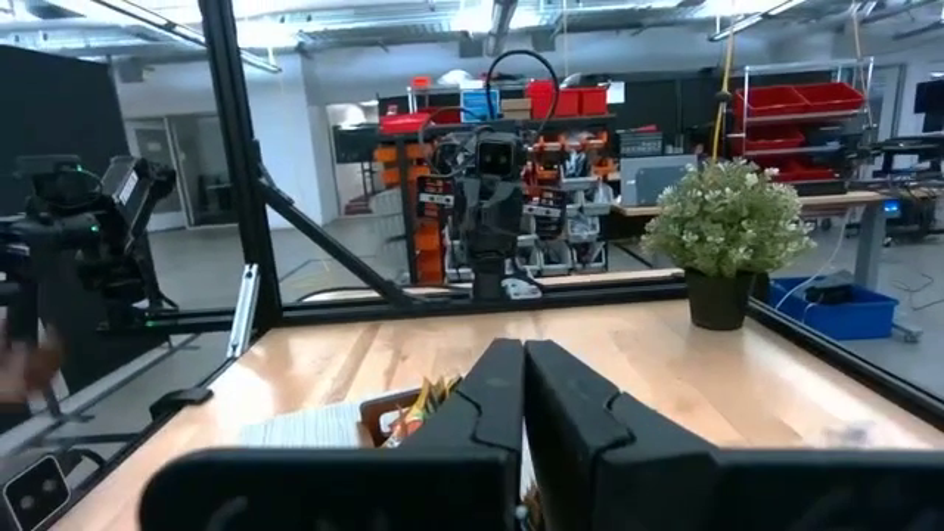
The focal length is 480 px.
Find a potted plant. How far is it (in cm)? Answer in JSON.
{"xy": [726, 229], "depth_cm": 56.2}
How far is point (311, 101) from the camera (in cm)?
484.5
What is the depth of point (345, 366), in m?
0.61
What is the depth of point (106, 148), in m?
2.40
